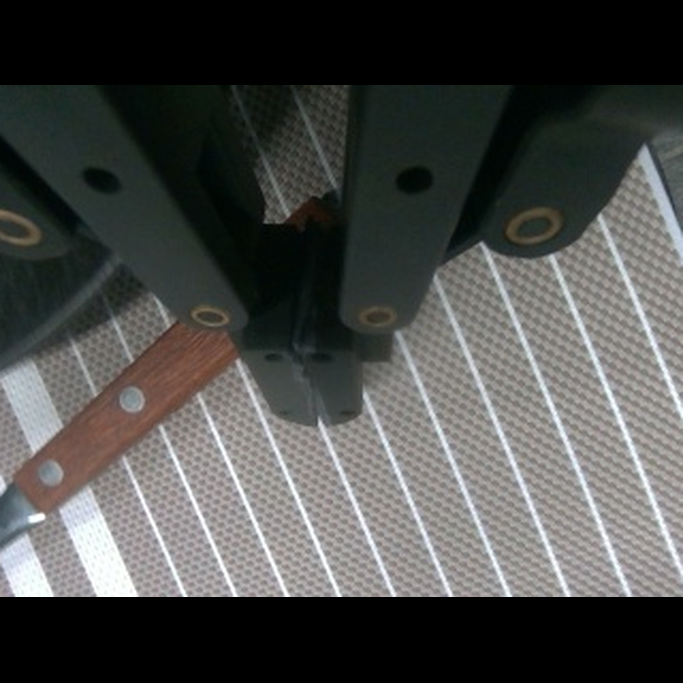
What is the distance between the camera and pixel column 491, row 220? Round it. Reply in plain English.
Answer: I'd say 2 inches.
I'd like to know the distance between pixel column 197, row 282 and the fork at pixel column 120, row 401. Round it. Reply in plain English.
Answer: Somewhere around 2 inches.
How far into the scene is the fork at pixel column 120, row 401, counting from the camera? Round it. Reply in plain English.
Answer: 4 inches.
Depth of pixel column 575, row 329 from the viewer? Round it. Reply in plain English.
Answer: Estimated at 4 inches.
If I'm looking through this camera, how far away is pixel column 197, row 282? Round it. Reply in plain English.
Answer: 3 inches or so.
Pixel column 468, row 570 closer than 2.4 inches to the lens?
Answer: Nope
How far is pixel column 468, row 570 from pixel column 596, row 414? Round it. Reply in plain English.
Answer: About 2 inches.
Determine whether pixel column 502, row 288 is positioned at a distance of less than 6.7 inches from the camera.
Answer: Yep
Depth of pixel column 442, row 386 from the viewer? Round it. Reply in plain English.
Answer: I'd say 4 inches.
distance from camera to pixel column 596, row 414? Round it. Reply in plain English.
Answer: Roughly 4 inches.
